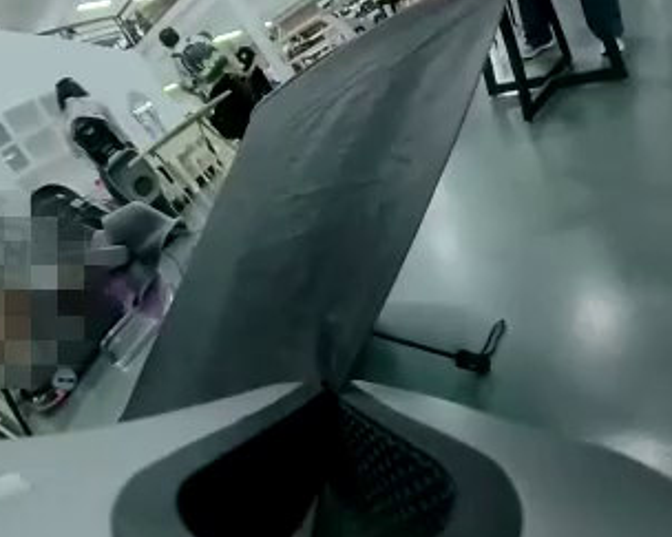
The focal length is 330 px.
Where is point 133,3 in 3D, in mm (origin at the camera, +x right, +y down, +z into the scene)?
(-3941, -4954, 4578)

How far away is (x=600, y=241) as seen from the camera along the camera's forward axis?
0.650m

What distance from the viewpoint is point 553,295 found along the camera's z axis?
644mm

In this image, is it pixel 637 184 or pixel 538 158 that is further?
pixel 538 158

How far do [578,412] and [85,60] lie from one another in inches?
191.43

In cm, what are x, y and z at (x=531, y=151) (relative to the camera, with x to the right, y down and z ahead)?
(68.6, -39.1, 101.9)

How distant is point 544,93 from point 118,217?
5.050 feet

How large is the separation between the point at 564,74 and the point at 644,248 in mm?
1033

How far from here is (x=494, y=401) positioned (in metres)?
0.574

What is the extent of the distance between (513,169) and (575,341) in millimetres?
672

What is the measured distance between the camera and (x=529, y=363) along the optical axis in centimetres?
58.2

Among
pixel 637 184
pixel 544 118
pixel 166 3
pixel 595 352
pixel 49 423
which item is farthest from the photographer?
pixel 166 3

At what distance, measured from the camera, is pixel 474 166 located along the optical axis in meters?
1.146

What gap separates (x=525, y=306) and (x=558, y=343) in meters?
0.118

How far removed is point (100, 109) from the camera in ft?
6.555

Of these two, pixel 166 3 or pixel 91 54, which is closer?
pixel 91 54

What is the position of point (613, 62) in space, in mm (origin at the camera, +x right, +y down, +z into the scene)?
(1104, -763, 931)

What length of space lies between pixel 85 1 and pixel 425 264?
9212mm

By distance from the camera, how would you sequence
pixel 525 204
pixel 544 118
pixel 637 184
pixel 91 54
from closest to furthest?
pixel 637 184 < pixel 525 204 < pixel 544 118 < pixel 91 54

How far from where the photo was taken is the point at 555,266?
0.685 m

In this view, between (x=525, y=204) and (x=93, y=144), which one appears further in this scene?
(x=93, y=144)

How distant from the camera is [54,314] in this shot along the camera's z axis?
29.4cm

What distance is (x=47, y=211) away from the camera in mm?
1085
